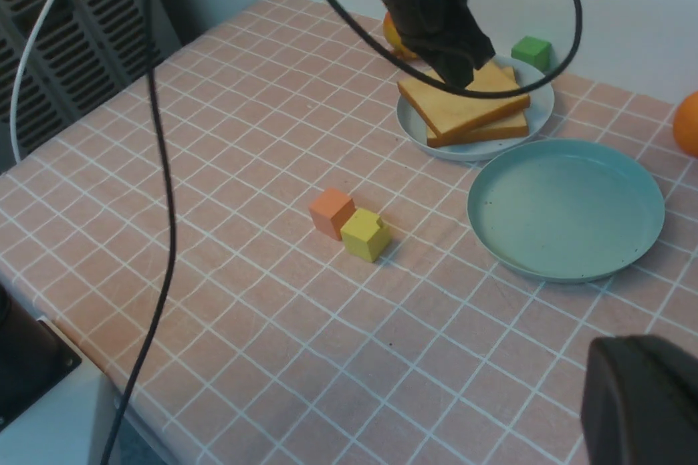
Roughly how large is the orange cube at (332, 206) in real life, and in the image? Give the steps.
Physical size ≈ 4.8 cm
Endpoints: (321, 231), (340, 191)
Size in pixels = √((340 − 321)² + (231 − 191)²) = 44 px
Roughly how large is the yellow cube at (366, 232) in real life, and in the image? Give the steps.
Physical size ≈ 4.8 cm
Endpoints: (351, 253), (379, 216)
Size in pixels = √((379 − 351)² + (253 − 216)²) = 46 px
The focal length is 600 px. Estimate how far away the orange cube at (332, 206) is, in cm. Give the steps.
Depth = focal length × physical size / size in pixels = 600 × 4.8 / 44 = 65.5 cm
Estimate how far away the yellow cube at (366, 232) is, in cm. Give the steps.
Depth = focal length × physical size / size in pixels = 600 × 4.8 / 46 = 62.6 cm
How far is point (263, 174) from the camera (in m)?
0.739
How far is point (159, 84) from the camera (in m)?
0.915
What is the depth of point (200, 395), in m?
0.550
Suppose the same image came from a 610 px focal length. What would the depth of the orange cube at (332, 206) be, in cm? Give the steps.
Depth = focal length × physical size / size in pixels = 610 × 4.8 / 44 = 66.5 cm
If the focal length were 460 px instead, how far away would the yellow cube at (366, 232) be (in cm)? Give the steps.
Depth = focal length × physical size / size in pixels = 460 × 4.8 / 46 = 48.0 cm
